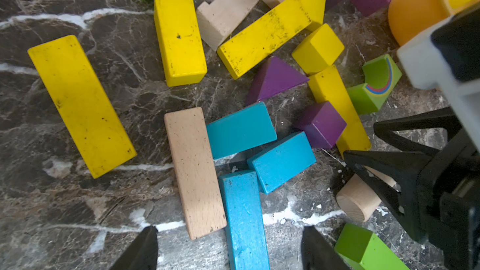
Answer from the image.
**How long is the long scuffed yellow plank near (x=58, y=58)? Answer in inches.**
3.5

**Camera distance of the small yellow cube near (x=320, y=48)? Answer in inches.**
8.1

**Based on this photo, what's the distance between the small yellow cube near (x=320, y=48) and the blue bar near (x=250, y=265)? Answer in inches.**
7.2

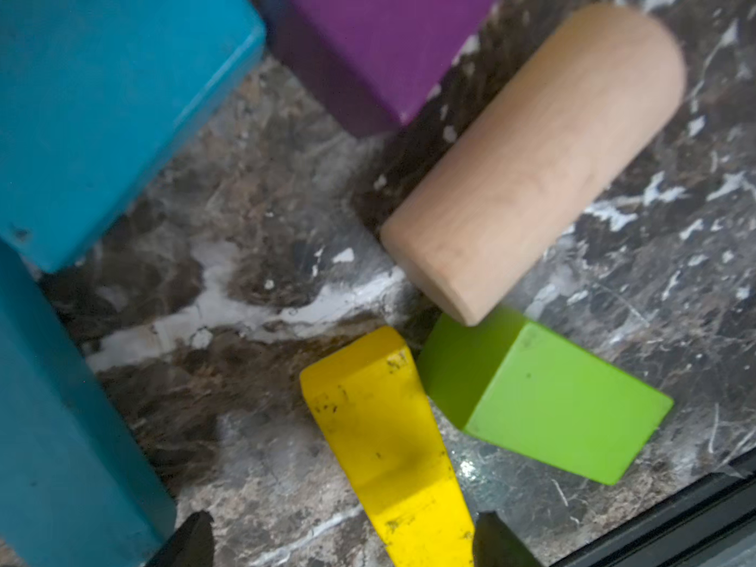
**How long is the lime-green block near (x=522, y=390)? Answer in inches.**
2.6

**Camera distance of the plain wooden cylinder near (x=587, y=103)? Answer in inches.**
2.7

**Based on this photo, what's the distance between the plain wooden cylinder near (x=587, y=103) and the purple block near (x=370, y=53)? Answer in inches.**
1.7

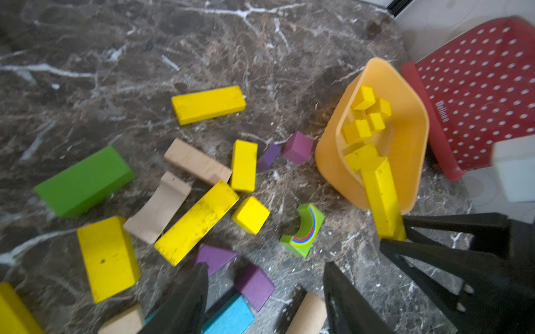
**Camera distance of the purple triangle near (x=216, y=256)? Answer in inches.**
7.4

**Based on this photo, what's the distance between the slim yellow bar near (x=175, y=244) and the purple triangle near (x=216, y=256)? Answer in inches.**
1.7

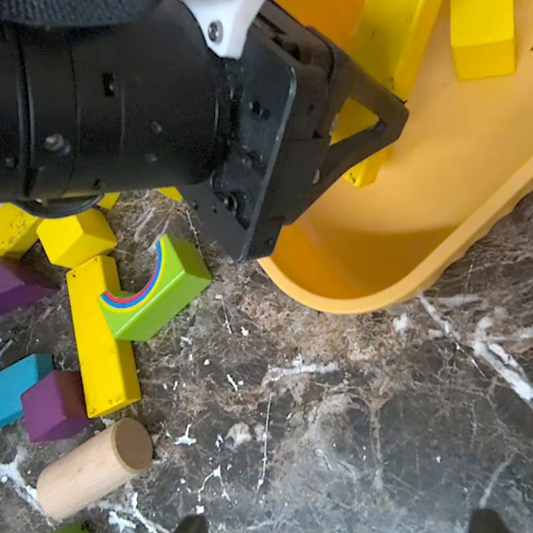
**Camera distance of the wooden cylinder near (x=97, y=468)? Answer in inches.**
11.1

**Based on this photo, what's the distance between the wooden cylinder near (x=97, y=468) and the purple cube near (x=56, y=417)? Answer in inches.**
1.6

